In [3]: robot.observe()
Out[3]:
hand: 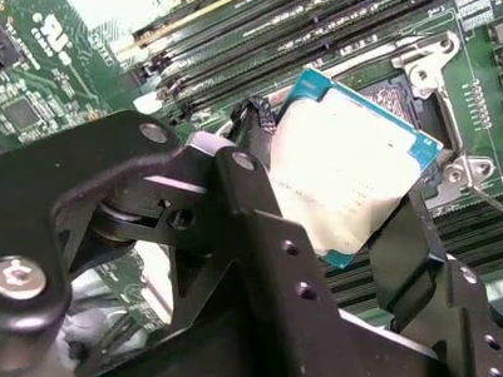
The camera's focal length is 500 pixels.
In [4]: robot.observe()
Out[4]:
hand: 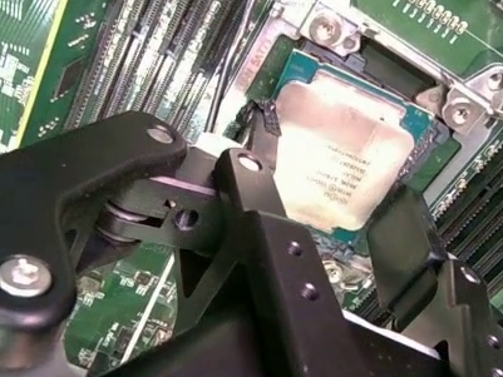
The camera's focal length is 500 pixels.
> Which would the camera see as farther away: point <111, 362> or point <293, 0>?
point <111, 362>
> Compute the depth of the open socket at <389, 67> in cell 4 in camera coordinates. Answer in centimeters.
~14.2 centimetres
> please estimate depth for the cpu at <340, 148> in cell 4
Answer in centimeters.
~14.9 centimetres
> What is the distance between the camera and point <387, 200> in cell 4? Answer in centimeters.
~15.9 centimetres
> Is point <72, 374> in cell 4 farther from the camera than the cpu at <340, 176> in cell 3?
no
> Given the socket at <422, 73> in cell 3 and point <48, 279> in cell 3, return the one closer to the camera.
point <48, 279> in cell 3
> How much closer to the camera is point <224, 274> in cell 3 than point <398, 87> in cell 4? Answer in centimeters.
5.1 centimetres
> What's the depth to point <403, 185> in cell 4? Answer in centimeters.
~15.3 centimetres
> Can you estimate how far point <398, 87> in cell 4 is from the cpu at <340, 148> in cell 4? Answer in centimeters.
~2.5 centimetres
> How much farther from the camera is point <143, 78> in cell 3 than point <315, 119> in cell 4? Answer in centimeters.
4.5 centimetres
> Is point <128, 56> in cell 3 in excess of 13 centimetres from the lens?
yes
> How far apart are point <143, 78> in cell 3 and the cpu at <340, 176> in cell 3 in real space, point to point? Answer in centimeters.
~8.9 centimetres
